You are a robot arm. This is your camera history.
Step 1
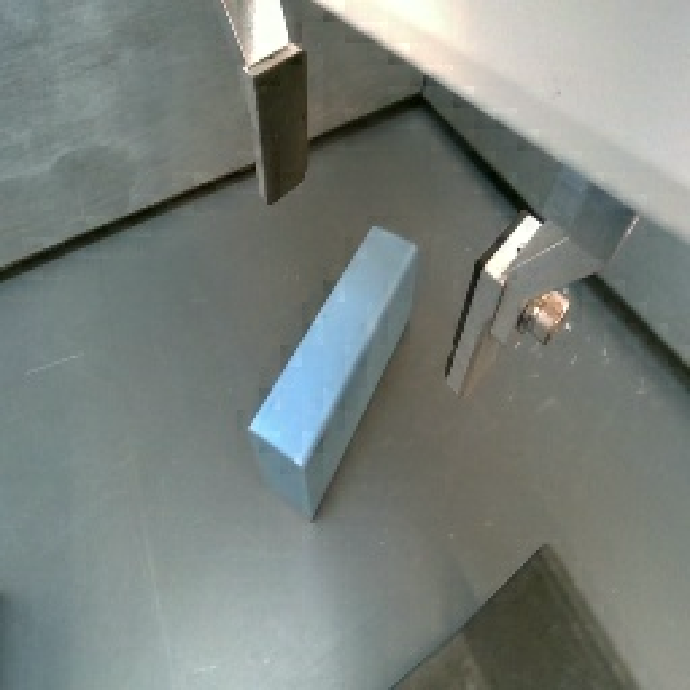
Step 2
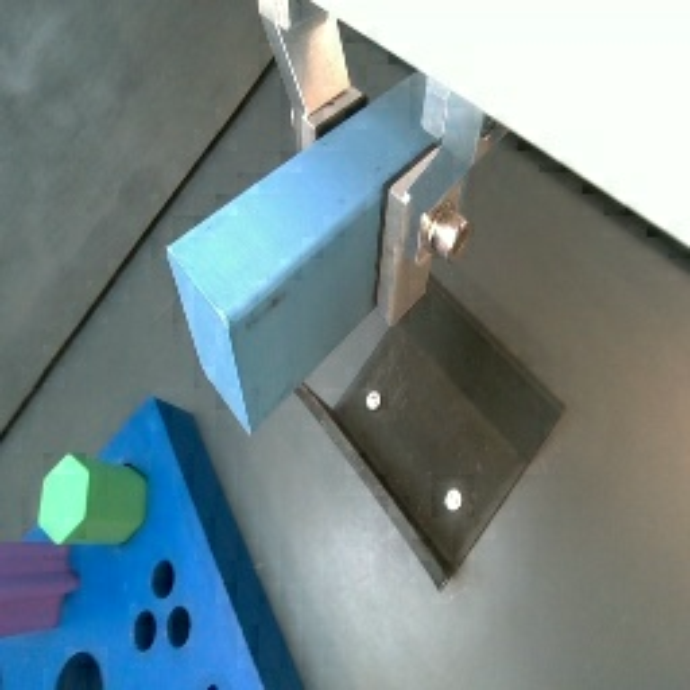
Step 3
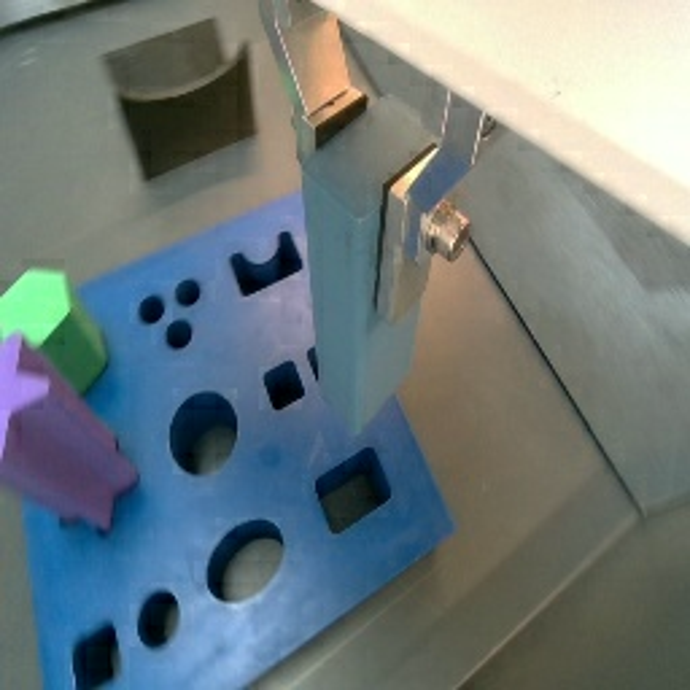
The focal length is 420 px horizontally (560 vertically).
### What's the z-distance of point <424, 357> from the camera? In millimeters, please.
356 mm

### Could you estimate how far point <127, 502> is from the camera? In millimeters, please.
252 mm

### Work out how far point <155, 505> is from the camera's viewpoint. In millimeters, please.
253 mm

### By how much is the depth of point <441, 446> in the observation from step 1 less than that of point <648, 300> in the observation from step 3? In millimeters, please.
122 mm

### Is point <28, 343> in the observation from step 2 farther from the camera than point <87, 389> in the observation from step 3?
yes

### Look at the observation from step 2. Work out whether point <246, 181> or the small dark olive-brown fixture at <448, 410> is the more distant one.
point <246, 181>

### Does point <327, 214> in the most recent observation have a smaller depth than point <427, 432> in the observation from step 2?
yes

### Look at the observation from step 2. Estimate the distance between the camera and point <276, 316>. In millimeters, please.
115 mm

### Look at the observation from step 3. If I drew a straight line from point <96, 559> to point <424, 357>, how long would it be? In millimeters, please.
256 mm

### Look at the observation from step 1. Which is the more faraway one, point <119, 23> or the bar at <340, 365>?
point <119, 23>

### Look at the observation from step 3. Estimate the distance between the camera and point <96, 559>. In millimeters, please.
240 mm

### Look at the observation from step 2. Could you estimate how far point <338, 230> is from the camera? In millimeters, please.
119 mm

